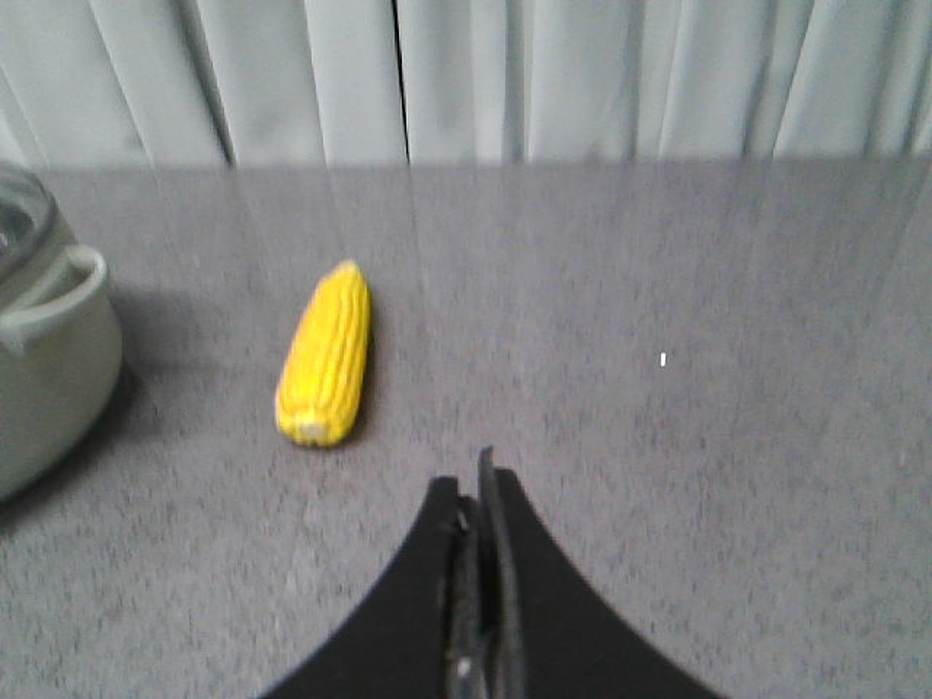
Input: Suppose a robot drags the pot seen at (60, 328) a little to the left. Relative to the image, is that away from the centre or toward the centre?
Output: away from the centre
Input: If this photo were flipped vertically, would the corn appear on the left or right side of the gripper?
Output: left
Input: When the gripper slides sideways to push the corn, which side of the gripper leads, left or right, from the camera's view?
Output: left
